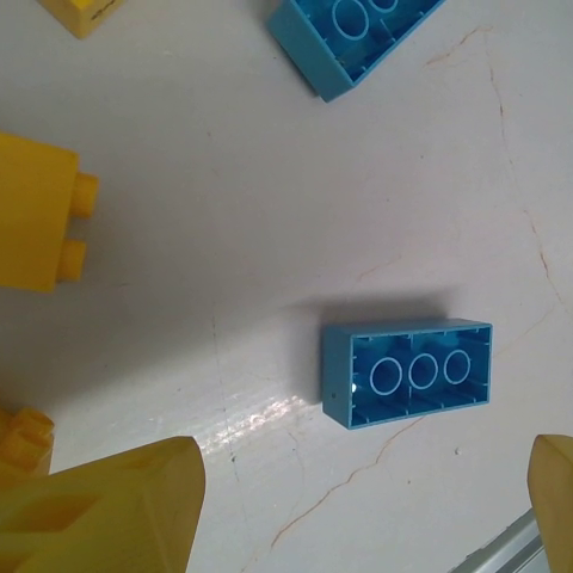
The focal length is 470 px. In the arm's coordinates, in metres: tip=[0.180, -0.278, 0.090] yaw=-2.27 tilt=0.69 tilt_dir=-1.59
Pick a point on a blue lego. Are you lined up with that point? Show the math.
Blue lego: at (412, 374)
Spot straight below the gripper: (244, 384)
Offset right in the picture ≈ 0.059 m
Offset up in the picture ≈ -0.002 m
Picture right, in the arm's axes = (cos(yaw), sin(yaw)) = (cos(-2.27), sin(-2.27)) = (-0.644, -0.765)
Picture up, in the arm's axes = (-sin(yaw), cos(yaw)) = (0.765, -0.644)
Move = offset right * picture right + offset up * picture up = 0.059 * (-0.644, -0.765) + (-0.002) * (0.765, -0.644) = (-0.040, -0.044) m
New position = tip + move = (0.180, -0.278) + (-0.040, -0.044) = (0.140, -0.322) m
Length of the move = sqrt((-0.040)^2 + (-0.044)^2) = 0.059 m
Lined up (within 0.02 m)? 0.059 >= 0.02, so no
